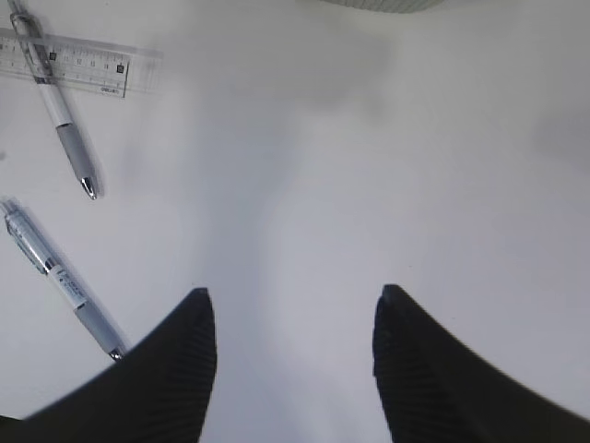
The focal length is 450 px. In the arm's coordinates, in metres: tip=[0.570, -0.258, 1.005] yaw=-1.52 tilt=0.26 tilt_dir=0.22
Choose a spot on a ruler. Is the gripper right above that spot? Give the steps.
Ruler: pixel (87, 65)
Where the gripper would land: (299, 190)
Gap right in the image ~ -0.146 m
Gap up in the image ~ 0.088 m
Image right, in the arm's axes = (cos(yaw), sin(yaw)) = (cos(-1.52), sin(-1.52)) = (0.051, -0.999)
Image up, in the arm's axes = (-sin(yaw), cos(yaw)) = (0.999, 0.051)
Move = gap right * image right + gap up * image up = -0.146 * (0.051, -0.999) + 0.088 * (0.999, 0.051) = (0.080, 0.150) m
Goal = tip + move = (0.570, -0.258) + (0.080, 0.150) = (0.650, -0.108) m
Distance to move = sqrt(0.080**2 + 0.150**2) = 0.170 m
Lined up (within 0.02 m)? 0.170 >= 0.02, so no
